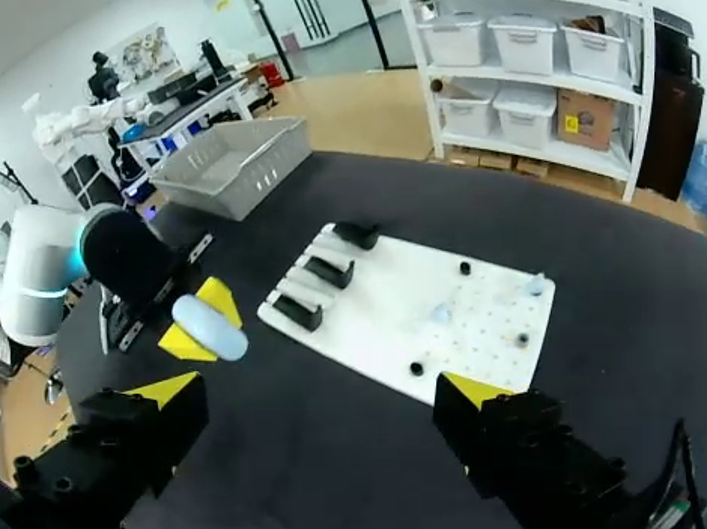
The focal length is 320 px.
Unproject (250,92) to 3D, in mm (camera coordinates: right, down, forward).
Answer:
(-1227, -2125, 3350)

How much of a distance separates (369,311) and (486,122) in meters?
1.55

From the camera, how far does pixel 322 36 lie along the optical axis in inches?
128.97

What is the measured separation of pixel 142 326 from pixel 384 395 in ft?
0.73

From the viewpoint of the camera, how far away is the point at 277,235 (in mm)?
461

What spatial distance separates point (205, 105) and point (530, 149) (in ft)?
5.89

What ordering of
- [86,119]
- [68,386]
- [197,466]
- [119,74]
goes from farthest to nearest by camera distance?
[119,74], [86,119], [68,386], [197,466]

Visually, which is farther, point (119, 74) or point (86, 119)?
point (119, 74)

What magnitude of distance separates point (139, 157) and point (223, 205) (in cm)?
268.4

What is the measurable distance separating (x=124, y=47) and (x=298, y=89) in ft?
8.28

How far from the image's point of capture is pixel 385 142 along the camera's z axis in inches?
81.92

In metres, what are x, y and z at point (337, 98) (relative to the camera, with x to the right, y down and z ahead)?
(-0.137, -1.687, 2.919)

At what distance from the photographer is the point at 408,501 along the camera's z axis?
19.9cm

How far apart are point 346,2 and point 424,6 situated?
1.94 metres

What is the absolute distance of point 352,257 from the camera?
0.38m

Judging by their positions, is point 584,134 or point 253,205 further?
point 584,134

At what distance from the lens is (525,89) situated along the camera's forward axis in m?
1.33

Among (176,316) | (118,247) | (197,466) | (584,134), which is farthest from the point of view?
(584,134)

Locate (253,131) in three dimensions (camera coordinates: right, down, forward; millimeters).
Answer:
(-226, -309, 664)

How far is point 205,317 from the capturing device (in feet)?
0.59

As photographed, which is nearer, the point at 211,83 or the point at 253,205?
the point at 253,205

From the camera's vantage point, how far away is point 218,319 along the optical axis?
0.608 feet

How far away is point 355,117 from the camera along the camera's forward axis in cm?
246.6
